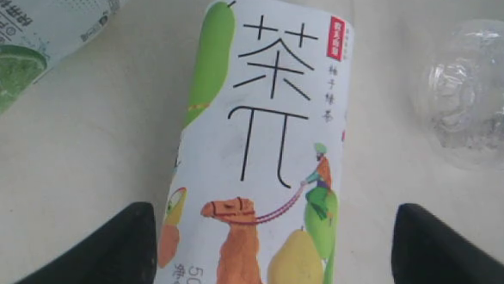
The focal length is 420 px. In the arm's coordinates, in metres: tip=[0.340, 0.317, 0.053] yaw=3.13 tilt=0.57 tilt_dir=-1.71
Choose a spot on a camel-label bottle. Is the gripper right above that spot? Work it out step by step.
Camel-label bottle: at (267, 175)
Where the gripper would land: (274, 231)
Error right in the image ≈ -0.002 m
Error up in the image ≈ 0.017 m
Image right, in the arm's axes = (cos(yaw), sin(yaw)) = (cos(3.13), sin(3.13)) = (-1.000, 0.012)
Image up, in the arm's axes = (-sin(yaw), cos(yaw)) = (-0.012, -1.000)
Move = error right · image right + error up · image up = -0.002 · (-1.000, 0.012) + 0.017 · (-0.012, -1.000) = (0.002, -0.017) m
New position = tip + move = (0.340, 0.317) + (0.002, -0.017) = (0.342, 0.300) m
Distance to move = √(0.002² + (-0.017)²) = 0.017 m
Lined up (within 0.02 m)? 0.017 < 0.02, so yes
